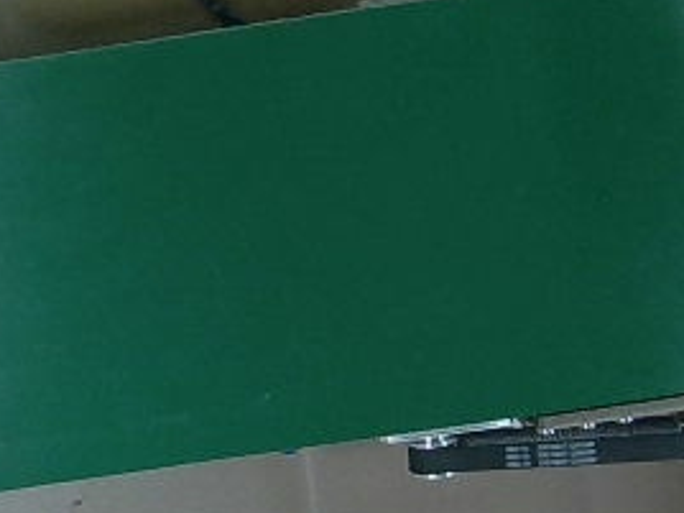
The distance from the surface at (42, 440) to the surface at (253, 483) is 0.114 m.
From the look of it, the surface at (62, 470) is 0.408 m from the camera.
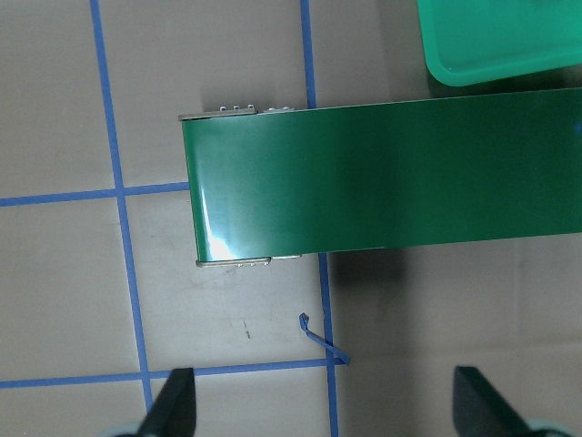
The distance from the surface at (134, 416) to the surface at (262, 320) is 0.217 m.
From the look of it, the surface at (464, 381) is 0.136 m from the camera.
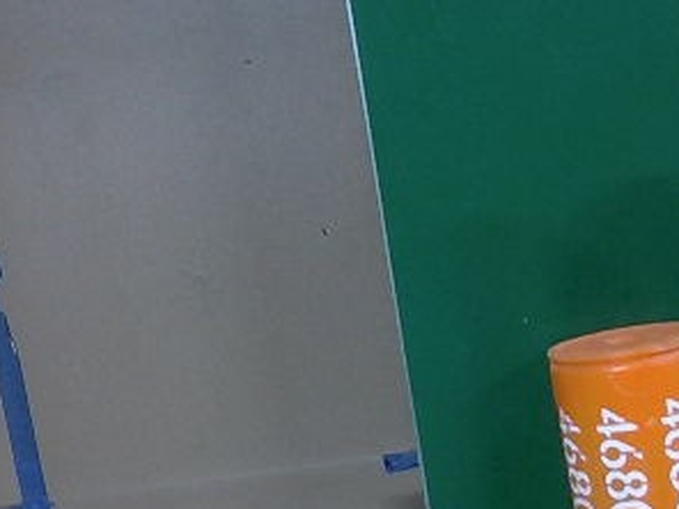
The distance from the surface at (326, 115) to the surface at (563, 177) is 0.111 m.
From the look of it, the surface at (207, 58) is 0.400 m from the camera.
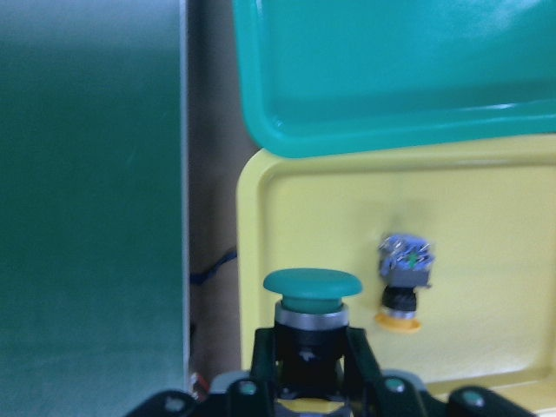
The distance from the surface at (479, 306) to the surface at (458, 163) is 0.136 m.
From the look of it, the surface at (254, 207) is 0.293 m from the camera.
